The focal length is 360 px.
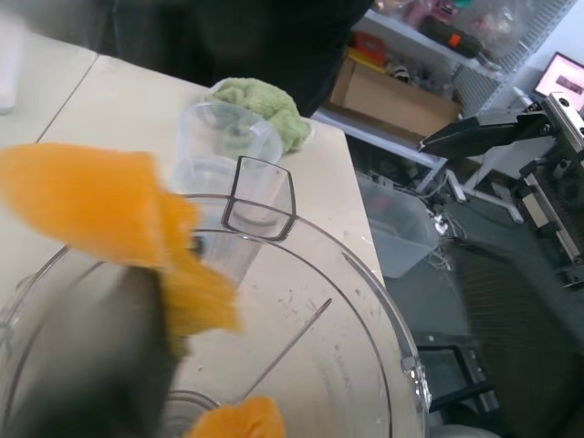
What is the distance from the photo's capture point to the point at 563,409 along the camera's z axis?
0.199ft

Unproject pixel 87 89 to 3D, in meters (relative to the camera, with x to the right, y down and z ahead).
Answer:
(-0.258, -0.166, 0.454)

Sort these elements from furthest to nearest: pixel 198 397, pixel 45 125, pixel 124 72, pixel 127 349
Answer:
pixel 124 72 → pixel 45 125 → pixel 198 397 → pixel 127 349

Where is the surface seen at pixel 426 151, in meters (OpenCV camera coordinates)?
(0.071, -0.035, 0.185)

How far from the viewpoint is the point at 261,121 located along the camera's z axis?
45.9cm

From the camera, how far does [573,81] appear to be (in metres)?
1.330

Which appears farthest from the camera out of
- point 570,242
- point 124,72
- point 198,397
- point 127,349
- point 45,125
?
point 124,72

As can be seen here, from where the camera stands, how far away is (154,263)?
0.070 meters

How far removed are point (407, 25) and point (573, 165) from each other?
51.50 inches

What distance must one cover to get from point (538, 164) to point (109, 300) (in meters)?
0.209

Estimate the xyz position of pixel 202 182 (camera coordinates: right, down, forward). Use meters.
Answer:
(-0.100, -0.043, 0.410)

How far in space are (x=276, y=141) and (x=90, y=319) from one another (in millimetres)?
409

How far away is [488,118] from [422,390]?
0.137 m

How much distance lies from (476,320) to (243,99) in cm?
44.7

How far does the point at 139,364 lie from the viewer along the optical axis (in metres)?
0.065

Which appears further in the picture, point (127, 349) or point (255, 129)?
point (255, 129)

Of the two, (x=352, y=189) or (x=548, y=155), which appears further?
(x=352, y=189)

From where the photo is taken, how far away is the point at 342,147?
1.955 feet

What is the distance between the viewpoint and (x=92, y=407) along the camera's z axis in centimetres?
5.4

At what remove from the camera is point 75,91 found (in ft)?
1.453

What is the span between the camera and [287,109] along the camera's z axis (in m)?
0.505

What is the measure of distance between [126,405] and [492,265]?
0.079 metres

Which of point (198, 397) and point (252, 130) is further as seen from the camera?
point (252, 130)
